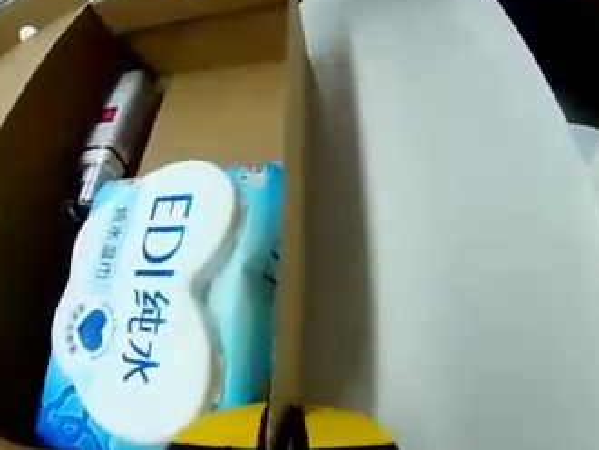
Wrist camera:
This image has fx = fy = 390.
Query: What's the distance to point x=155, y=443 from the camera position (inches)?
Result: 4.0
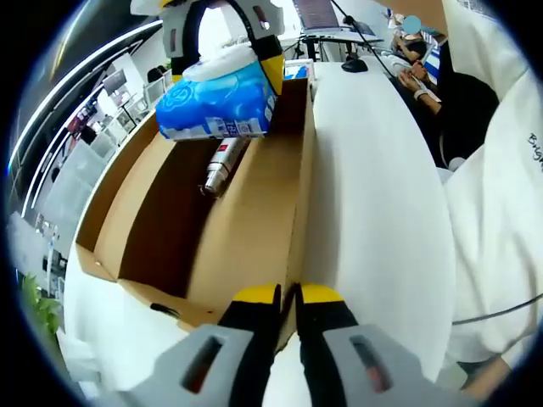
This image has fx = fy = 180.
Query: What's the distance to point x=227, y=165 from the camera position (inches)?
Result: 9.6
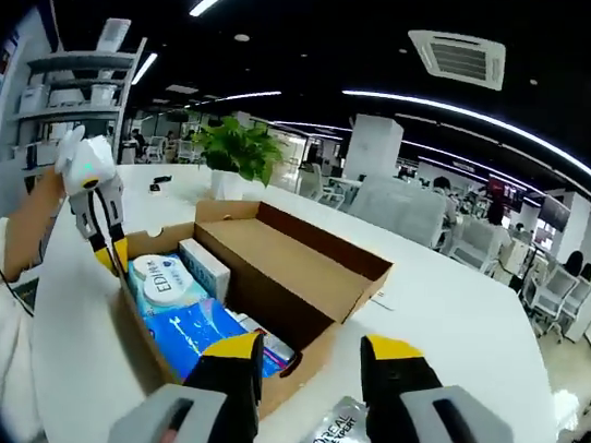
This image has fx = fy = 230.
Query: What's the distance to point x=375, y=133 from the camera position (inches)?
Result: 202.4
